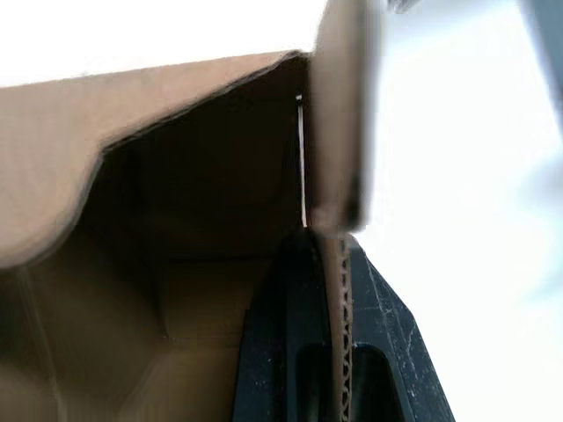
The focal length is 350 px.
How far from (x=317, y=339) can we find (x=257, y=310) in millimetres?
13

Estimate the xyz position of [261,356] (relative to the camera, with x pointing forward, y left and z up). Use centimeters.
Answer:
(6.0, 0.4, -2.5)

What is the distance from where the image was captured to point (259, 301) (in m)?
0.068

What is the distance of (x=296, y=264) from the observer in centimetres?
7.5

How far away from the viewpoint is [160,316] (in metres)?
0.121

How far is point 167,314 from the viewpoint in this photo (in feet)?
0.398

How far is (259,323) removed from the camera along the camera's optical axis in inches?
2.53

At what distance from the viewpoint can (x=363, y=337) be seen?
0.198ft

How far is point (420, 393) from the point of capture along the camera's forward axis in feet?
0.181

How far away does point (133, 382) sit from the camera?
105 millimetres

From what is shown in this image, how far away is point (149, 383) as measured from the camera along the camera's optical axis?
0.355 ft

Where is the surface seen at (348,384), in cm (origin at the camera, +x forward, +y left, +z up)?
(5.9, -1.1, -3.0)

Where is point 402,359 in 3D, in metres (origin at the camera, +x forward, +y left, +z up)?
(0.059, -0.020, -0.025)
